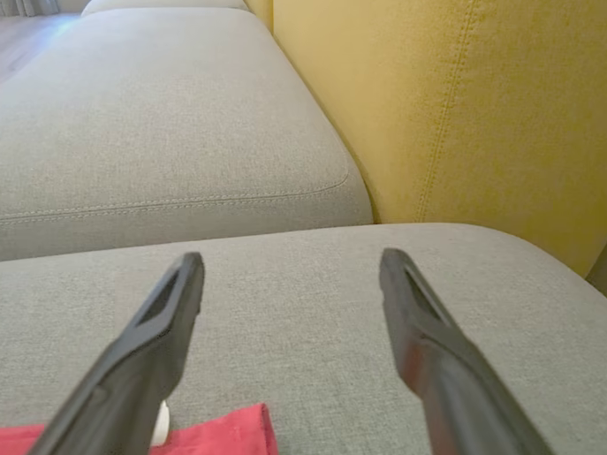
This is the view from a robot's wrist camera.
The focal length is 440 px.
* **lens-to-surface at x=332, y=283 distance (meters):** 0.312
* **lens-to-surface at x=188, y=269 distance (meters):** 0.101
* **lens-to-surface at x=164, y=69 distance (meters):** 0.734
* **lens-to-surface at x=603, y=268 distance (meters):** 0.595
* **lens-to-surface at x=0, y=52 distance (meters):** 2.148
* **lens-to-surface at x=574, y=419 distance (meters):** 0.233
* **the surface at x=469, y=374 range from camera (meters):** 0.074
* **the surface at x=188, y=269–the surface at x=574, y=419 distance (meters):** 0.234
